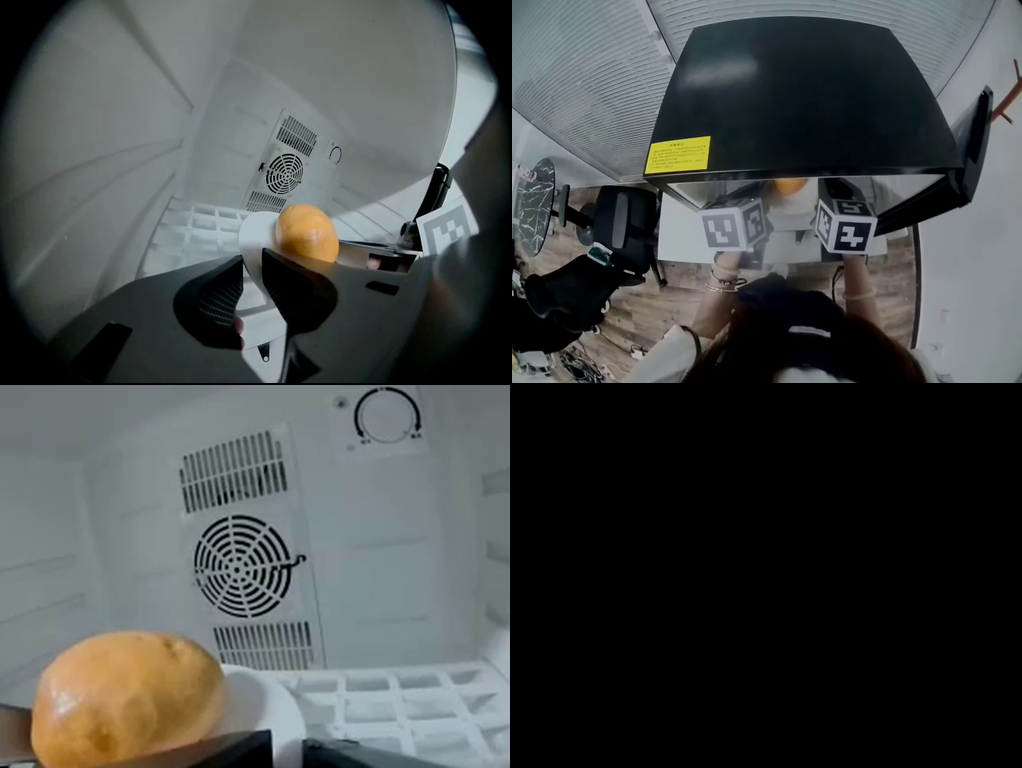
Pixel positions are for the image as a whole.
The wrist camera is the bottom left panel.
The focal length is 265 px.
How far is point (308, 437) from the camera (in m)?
0.17
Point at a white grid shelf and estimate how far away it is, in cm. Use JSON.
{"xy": [409, 694], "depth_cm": 15.3}
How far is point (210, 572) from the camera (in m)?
0.20
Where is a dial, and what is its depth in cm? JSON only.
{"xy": [386, 415], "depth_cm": 15.4}
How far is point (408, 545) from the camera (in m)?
0.18
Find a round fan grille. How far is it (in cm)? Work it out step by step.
Pixel: (243, 565)
Edges: (205, 528), (281, 604)
Size in the image = √((281 − 205)² + (604 − 528)²) = 107 px
Real size ≈ 8.2 cm
Distance from the camera = focal length × real size ÷ size in the image = 265 × 8.2 ÷ 107 = 20.3 cm
